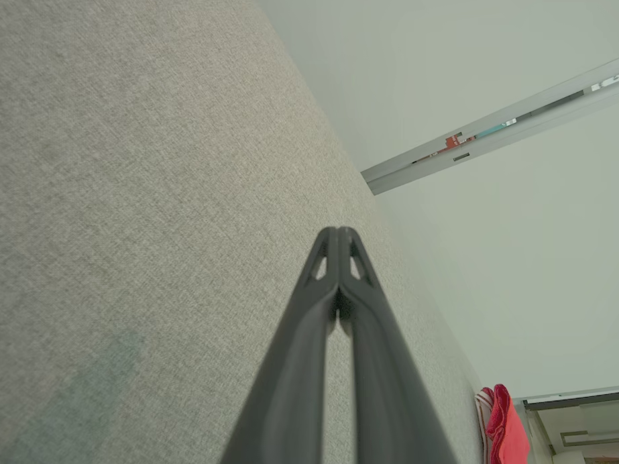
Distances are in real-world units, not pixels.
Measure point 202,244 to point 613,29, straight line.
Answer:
Approximately 77 cm.
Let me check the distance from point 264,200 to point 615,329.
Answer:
That's roughly 117 cm.
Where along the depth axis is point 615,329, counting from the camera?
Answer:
89 cm, roughly.
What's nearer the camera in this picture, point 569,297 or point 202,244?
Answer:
Looks like point 202,244.
